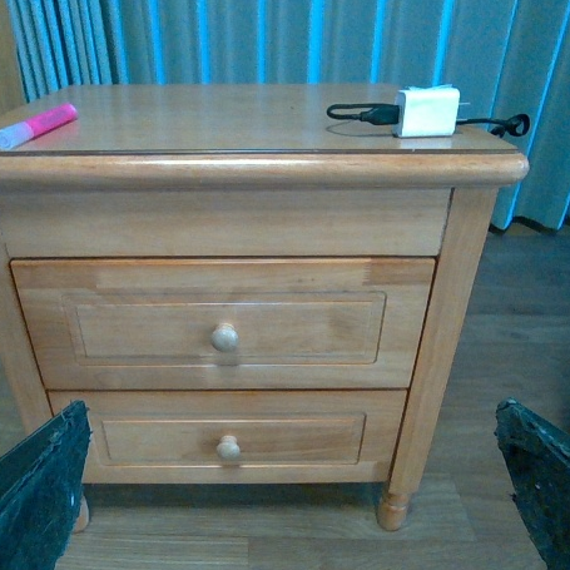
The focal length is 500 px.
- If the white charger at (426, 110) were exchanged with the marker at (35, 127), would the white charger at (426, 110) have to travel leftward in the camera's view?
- yes
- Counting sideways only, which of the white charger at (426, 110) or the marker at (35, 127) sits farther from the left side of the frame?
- the white charger
